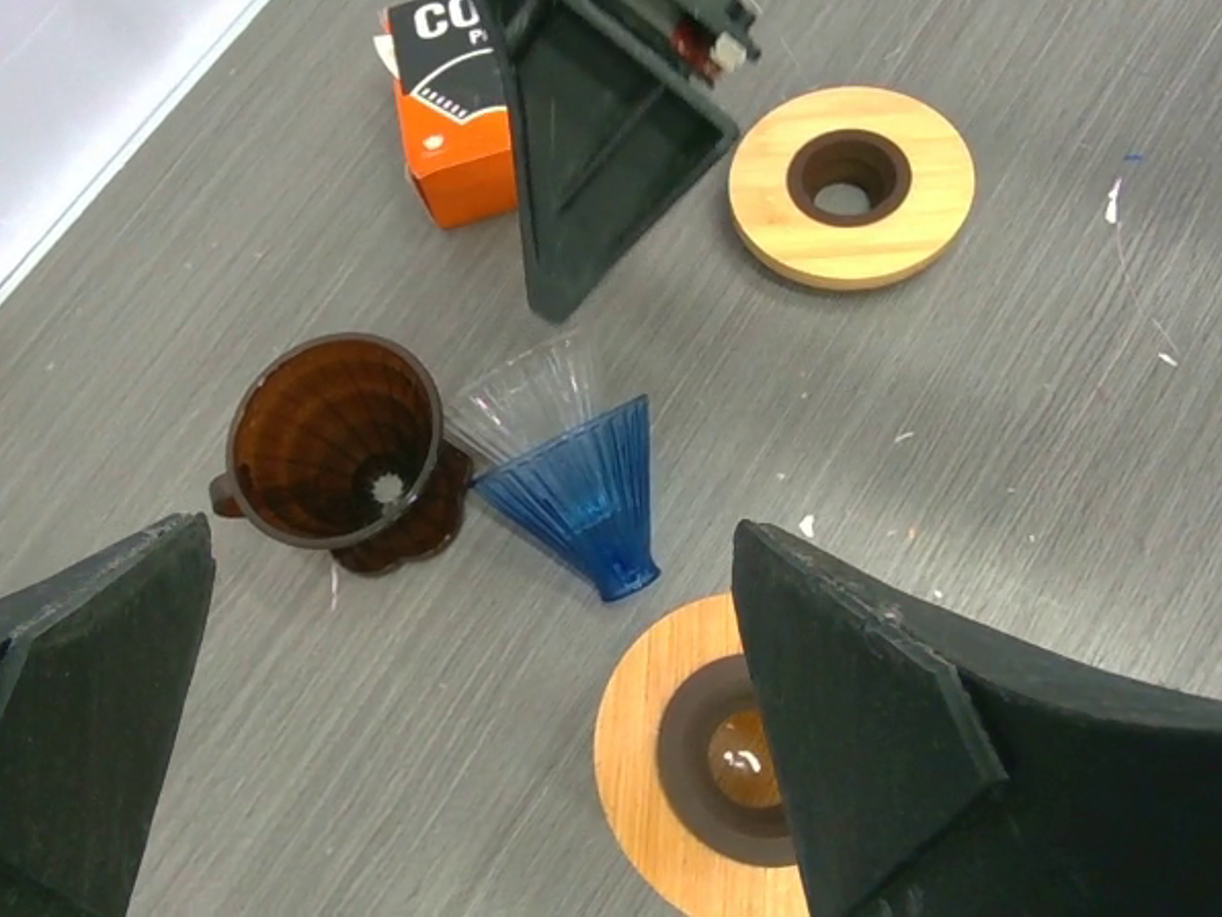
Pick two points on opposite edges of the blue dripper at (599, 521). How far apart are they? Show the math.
Actual size ~ 8.2 cm
Endpoints: (557, 436), (634, 590)
Apparent size = sqrt((634 - 557)**2 + (590 - 436)**2) = 172 px
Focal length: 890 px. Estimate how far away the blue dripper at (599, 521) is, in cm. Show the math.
Distance from the camera = focal length * actual size / apparent size = 890 * 8.2 / 172 = 42.4 cm
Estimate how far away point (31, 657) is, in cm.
9.1
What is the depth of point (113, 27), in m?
0.598
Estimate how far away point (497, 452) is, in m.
0.465
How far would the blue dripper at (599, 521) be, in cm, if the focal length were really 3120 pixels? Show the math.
Distance from the camera = focal length * actual size / apparent size = 3120 * 8.2 / 172 = 148.7 cm
